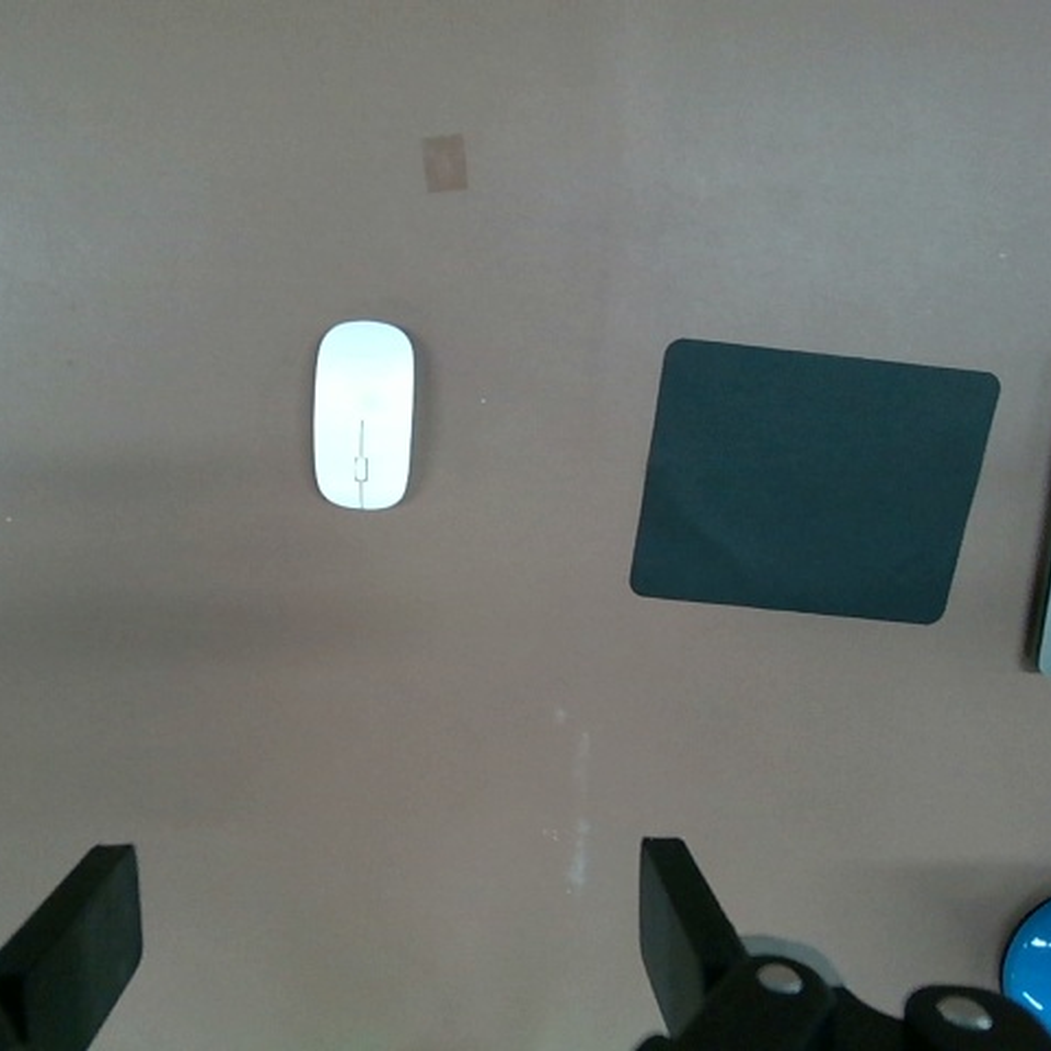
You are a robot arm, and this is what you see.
[request] I'm wondering whether the mouse at x=364, y=377 is less wide than 2.5 centimetres.
[reply] No
[request] How long is the mouse at x=364, y=377 at its longest point? Roughly is fine. Write numbers in words.
[reply] Eleven centimetres
